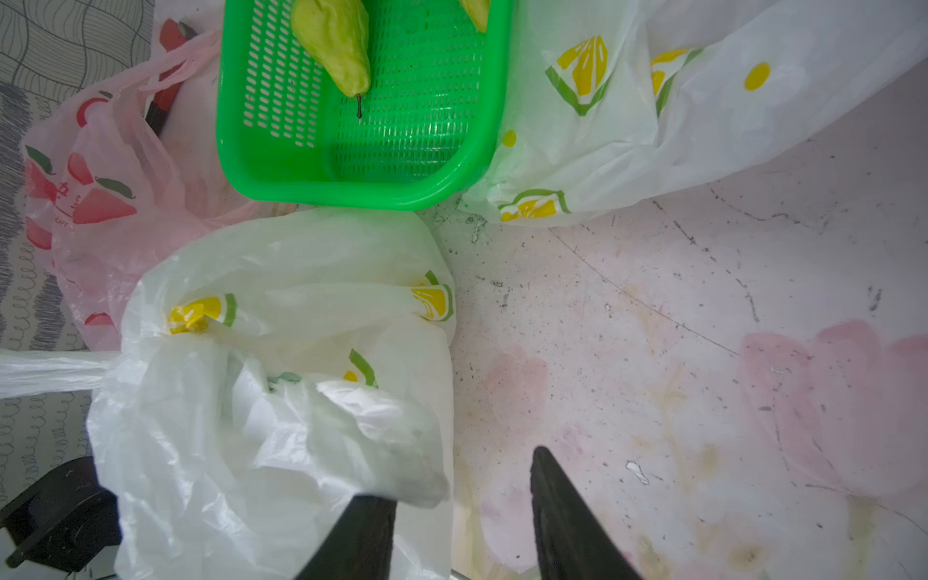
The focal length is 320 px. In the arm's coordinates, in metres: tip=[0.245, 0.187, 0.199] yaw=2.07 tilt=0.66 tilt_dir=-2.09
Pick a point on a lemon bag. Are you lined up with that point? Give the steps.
Lemon bag: pixel (659, 95)
Going straight down, the gripper lands at: (547, 370)
Gap right in the picture ≈ 0.077 m
Gap up in the picture ≈ 0.163 m
Picture right, in the arm's axes = (cos(yaw), sin(yaw)) = (cos(2.07), sin(2.07)) = (-0.479, 0.878)
Picture up, in the arm's axes = (-sin(yaw), cos(yaw)) = (-0.878, -0.479)
Move = gap right × picture right + gap up × picture up = 0.077 × (-0.479, 0.878) + 0.163 × (-0.878, -0.479) = (-0.180, -0.010) m
Target = tip + move = (0.245, 0.187) + (-0.180, -0.010) = (0.065, 0.177) m
Distance to move = √((-0.180)² + (-0.010)²) = 0.180 m
Lined up (within 0.02 m)? 0.180 ≥ 0.02, so no
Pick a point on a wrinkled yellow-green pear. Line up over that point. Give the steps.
Wrinkled yellow-green pear: pixel (330, 22)
Going straight down, the gripper lands at: (547, 370)
Gap right in the picture ≈ -0.175 m
Gap up in the picture ≈ 0.283 m
Picture right, in the arm's axes = (cos(yaw), sin(yaw)) = (cos(2.07), sin(2.07)) = (-0.479, 0.878)
Picture up, in the arm's axes = (-sin(yaw), cos(yaw)) = (-0.878, -0.479)
Move = gap right × picture right + gap up × picture up = -0.175 × (-0.479, 0.878) + 0.283 × (-0.878, -0.479) = (-0.165, -0.289) m
Target = tip + move = (0.245, 0.187) + (-0.165, -0.289) = (0.080, -0.102) m
Distance to move = √((-0.165)² + (-0.289)²) = 0.333 m
Already lined up (within 0.02 m)? 0.333 ≥ 0.02, so no
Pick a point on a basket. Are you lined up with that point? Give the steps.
Basket: pixel (301, 152)
Going straight down, the gripper lands at: (547, 370)
Gap right in the picture ≈ -0.240 m
Gap up in the picture ≈ 0.198 m
Picture right, in the arm's axes = (cos(yaw), sin(yaw)) = (cos(2.07), sin(2.07)) = (-0.479, 0.878)
Picture up, in the arm's axes = (-sin(yaw), cos(yaw)) = (-0.878, -0.479)
Move = gap right × picture right + gap up × picture up = -0.240 × (-0.479, 0.878) + 0.198 × (-0.878, -0.479) = (-0.059, -0.306) m
Target = tip + move = (0.245, 0.187) + (-0.059, -0.306) = (0.186, -0.119) m
Distance to move = √((-0.059)² + (-0.306)²) = 0.312 m
Lined up (within 0.02 m)? 0.312 ≥ 0.02, so no
